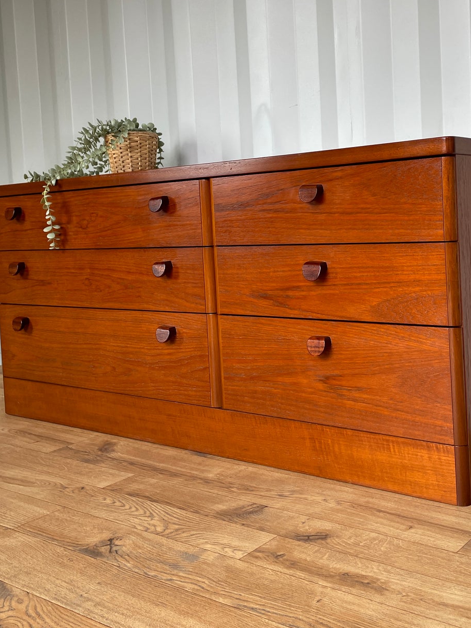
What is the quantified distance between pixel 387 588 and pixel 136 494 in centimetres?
64

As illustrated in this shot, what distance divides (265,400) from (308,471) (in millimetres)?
182

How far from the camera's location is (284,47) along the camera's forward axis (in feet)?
6.99

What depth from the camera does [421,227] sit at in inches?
54.9

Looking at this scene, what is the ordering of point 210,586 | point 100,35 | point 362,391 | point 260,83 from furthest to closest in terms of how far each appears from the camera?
point 100,35 > point 260,83 > point 362,391 > point 210,586

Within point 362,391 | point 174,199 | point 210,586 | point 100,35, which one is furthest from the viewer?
point 100,35

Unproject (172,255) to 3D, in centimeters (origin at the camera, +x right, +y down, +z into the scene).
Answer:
(-15, -14, 186)

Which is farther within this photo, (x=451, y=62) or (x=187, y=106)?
(x=187, y=106)

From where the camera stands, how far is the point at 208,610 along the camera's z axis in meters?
1.13

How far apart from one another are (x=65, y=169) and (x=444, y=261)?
3.84ft

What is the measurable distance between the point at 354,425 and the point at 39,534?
2.09 feet

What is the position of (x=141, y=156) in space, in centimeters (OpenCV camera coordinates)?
(-27, -45, 212)

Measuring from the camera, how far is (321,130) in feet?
6.84

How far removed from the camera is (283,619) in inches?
42.6

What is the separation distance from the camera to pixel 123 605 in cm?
116

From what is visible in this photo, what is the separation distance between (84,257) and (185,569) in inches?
41.0

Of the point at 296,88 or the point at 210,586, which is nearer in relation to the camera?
the point at 210,586

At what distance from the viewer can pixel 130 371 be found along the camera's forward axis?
2.00 meters

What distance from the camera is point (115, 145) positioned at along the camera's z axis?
2.11 metres

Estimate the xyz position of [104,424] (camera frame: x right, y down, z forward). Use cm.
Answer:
(-35, 30, 210)

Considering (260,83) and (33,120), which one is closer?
(260,83)

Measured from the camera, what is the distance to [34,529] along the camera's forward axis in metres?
1.48

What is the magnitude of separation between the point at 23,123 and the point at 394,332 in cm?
206
